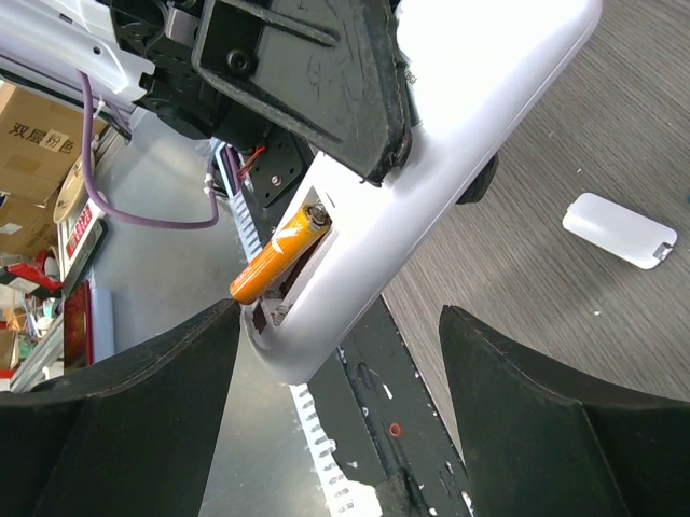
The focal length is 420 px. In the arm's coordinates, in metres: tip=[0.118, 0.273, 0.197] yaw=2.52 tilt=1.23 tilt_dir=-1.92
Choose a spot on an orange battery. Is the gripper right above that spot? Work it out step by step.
Orange battery: at (309, 223)
Going straight down, the gripper lands at: (338, 309)
Error right in the image ≈ 0.013 m, ignoring height (the point only appears left of the landing spot because of the viewpoint)
Error up in the image ≈ 0.020 m
Image right, in the arm's axes = (cos(yaw), sin(yaw)) = (cos(2.52), sin(2.52)) = (-0.813, 0.582)
Image up, in the arm's axes = (-sin(yaw), cos(yaw)) = (-0.582, -0.813)
Move = error right × image right + error up × image up = 0.013 × (-0.813, 0.582) + 0.020 × (-0.582, -0.813) = (-0.022, -0.009) m
Goal = tip + move = (0.118, 0.273) + (-0.022, -0.009) = (0.096, 0.264) m
Length of the move = √((-0.022)² + (-0.009)²) = 0.024 m
Lined up (within 0.02 m)? 0.024 ≥ 0.02, so no
